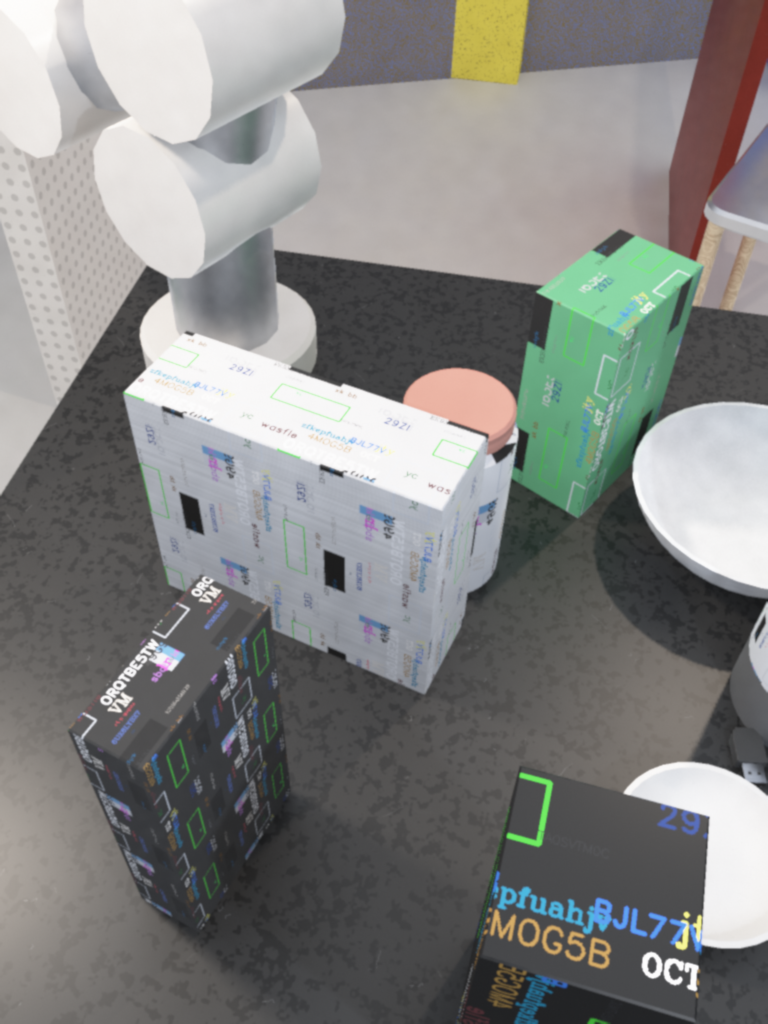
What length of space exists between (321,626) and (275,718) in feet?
0.388

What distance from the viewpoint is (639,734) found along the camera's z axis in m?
0.578

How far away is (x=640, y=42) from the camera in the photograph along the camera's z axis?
2956mm

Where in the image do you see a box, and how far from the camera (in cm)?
[190, 749], 39.9 cm

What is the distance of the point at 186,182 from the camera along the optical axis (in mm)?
609

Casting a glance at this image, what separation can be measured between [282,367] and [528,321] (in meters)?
0.366

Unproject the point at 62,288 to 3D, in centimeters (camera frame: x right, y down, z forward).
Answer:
(-55.7, -38.7, 169.2)

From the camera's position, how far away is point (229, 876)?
0.506m

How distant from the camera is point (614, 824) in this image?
0.346 metres

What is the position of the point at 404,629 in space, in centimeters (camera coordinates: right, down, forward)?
(1.2, 6.7, 55.3)

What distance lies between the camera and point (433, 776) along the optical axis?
0.557 metres

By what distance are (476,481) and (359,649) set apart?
139mm

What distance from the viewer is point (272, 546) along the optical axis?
1.823ft

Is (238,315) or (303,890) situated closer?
(303,890)

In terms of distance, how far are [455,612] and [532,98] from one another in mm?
2602

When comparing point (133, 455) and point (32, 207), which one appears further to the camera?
point (32, 207)

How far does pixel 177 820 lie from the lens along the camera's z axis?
41.4 centimetres

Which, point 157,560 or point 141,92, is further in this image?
point 157,560
